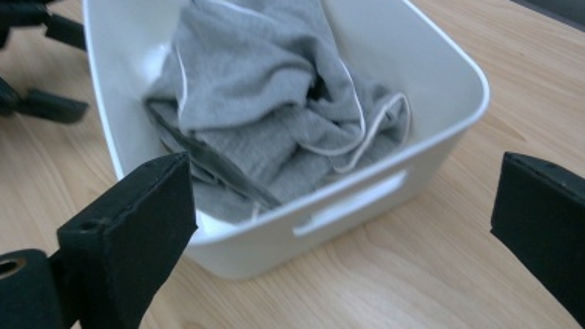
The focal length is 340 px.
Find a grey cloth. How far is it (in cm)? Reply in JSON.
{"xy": [261, 104], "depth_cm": 21.9}
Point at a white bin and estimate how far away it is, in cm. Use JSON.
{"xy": [395, 47], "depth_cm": 25.5}
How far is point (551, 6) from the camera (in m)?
1.399
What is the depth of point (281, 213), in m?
0.156
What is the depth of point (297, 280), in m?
0.216
